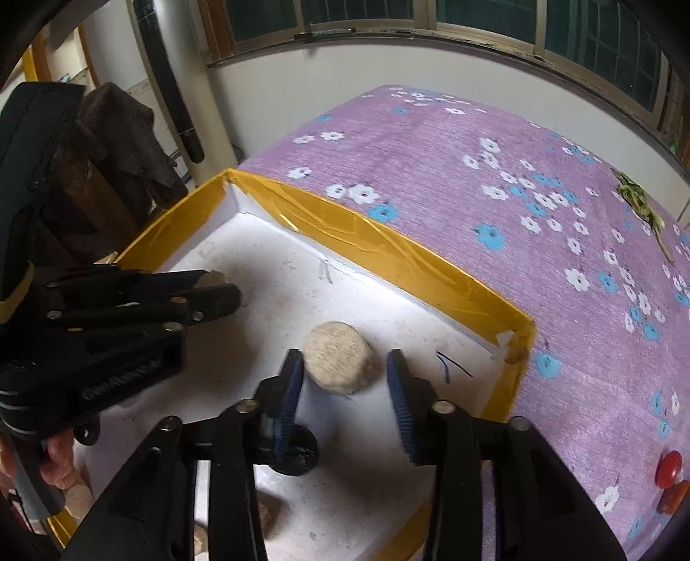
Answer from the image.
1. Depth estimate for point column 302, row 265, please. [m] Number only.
0.171
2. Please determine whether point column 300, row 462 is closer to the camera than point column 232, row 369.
Yes.
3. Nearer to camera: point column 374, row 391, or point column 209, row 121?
point column 374, row 391
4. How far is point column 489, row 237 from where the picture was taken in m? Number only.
0.177
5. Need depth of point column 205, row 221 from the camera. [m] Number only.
0.186
